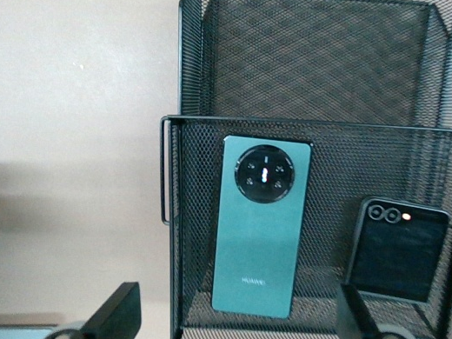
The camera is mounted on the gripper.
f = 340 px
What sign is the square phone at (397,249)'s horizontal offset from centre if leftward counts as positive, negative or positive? negative
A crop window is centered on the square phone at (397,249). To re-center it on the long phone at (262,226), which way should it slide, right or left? left
